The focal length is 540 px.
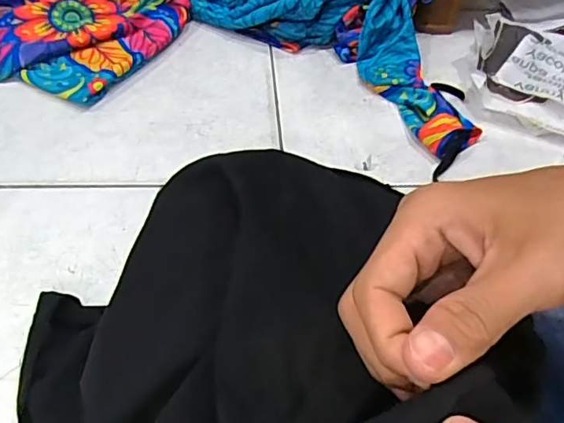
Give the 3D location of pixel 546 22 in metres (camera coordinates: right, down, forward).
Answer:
(0.404, -0.290, 0.827)

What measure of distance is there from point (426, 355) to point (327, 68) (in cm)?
59.9

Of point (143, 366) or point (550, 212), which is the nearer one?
point (550, 212)

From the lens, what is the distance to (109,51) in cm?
71.1

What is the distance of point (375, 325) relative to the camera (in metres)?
0.217

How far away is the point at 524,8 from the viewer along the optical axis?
33.79 inches

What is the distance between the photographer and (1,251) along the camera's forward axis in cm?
51.4

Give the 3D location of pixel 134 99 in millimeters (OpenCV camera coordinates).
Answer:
(-185, -140, 663)

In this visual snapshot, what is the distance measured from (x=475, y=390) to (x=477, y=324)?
23mm

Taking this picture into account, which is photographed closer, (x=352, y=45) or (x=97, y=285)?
(x=97, y=285)

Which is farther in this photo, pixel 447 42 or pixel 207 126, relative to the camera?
pixel 447 42

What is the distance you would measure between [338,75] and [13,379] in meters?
0.523

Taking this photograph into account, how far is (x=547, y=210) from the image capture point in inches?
8.65

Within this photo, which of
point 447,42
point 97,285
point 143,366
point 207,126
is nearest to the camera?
point 143,366

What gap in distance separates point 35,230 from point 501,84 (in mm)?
586

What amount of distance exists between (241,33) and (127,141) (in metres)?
0.265

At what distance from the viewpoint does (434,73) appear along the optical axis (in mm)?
758

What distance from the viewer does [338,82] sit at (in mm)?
722

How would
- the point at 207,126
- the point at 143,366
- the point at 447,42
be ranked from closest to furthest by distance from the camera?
the point at 143,366, the point at 207,126, the point at 447,42

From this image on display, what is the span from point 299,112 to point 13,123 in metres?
0.341

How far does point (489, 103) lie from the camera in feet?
2.248

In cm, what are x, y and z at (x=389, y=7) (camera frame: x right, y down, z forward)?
(14.9, -28.3, 73.8)

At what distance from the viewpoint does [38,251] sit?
20.48 inches
